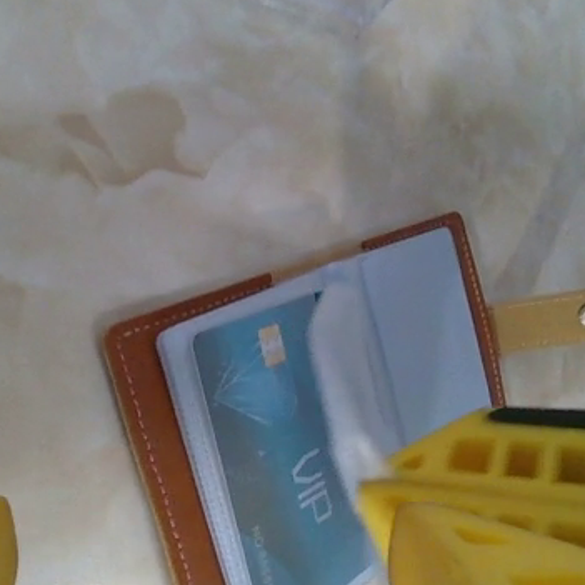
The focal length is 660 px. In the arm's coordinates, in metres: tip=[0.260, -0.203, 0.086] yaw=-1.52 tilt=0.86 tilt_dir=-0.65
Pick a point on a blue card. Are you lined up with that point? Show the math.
Blue card: at (284, 472)
Where the gripper would land if it went straight down: (13, 482)
Gap right in the image ≈ 0.073 m
Gap up in the image ≈ -0.001 m
Image right, in the arm's axes = (cos(yaw), sin(yaw)) = (cos(-1.52), sin(-1.52)) = (0.051, -0.999)
Image up, in the arm's axes = (-sin(yaw), cos(yaw)) = (0.999, 0.051)
Move = gap right * image right + gap up * image up = 0.073 * (0.051, -0.999) + (-0.001) * (0.999, 0.051) = (0.003, -0.073) m
New position = tip + move = (0.260, -0.203) + (0.003, -0.073) = (0.263, -0.276) m
Length of the move = sqrt(0.003^2 + (-0.073)^2) = 0.073 m
Lined up (within 0.02 m)? 0.073 >= 0.02, so no
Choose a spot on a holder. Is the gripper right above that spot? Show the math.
Holder: at (145, 490)
Where the gripper would land if it went straight down: (13, 482)
Gap right in the image ≈ 0.035 m
Gap up in the image ≈ -0.004 m
Image right, in the arm's axes = (cos(yaw), sin(yaw)) = (cos(-1.52), sin(-1.52)) = (0.051, -0.999)
Image up, in the arm's axes = (-sin(yaw), cos(yaw)) = (0.999, 0.051)
Move = gap right * image right + gap up * image up = 0.035 * (0.051, -0.999) + (-0.004) * (0.999, 0.051) = (-0.002, -0.035) m
New position = tip + move = (0.260, -0.203) + (-0.002, -0.035) = (0.258, -0.238) m
Length of the move = sqrt((-0.002)^2 + (-0.035)^2) = 0.035 m
Lined up (within 0.02 m)? 0.035 >= 0.02, so no
